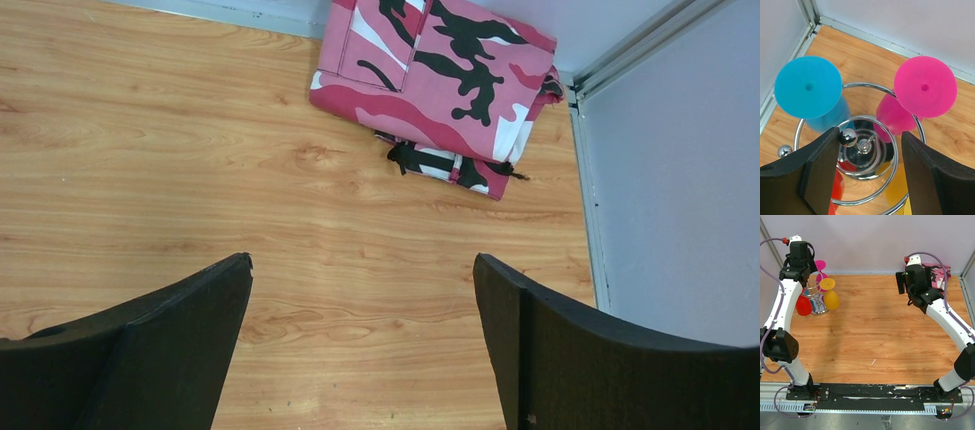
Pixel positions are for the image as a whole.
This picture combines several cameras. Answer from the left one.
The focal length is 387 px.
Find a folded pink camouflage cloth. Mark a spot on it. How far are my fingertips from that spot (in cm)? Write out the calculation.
Where the fingertips would meet: at (361, 263), depth ≈ 14.9 cm
Folded pink camouflage cloth: at (439, 81), depth ≈ 41.0 cm
Ahead = object depth - fingertip depth = 41.0 - 14.9 = 26.1 cm
Right of the fingertips ≈ 7.3 cm
Down from the fingertips ≈ -16.0 cm
Total distance = √(ahead² + right² + down²) = √(26.1² + 7.3² + (-16.0)²) = 31.5 cm
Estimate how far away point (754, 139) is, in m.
0.39
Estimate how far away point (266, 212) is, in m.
0.40
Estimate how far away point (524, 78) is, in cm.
42.1
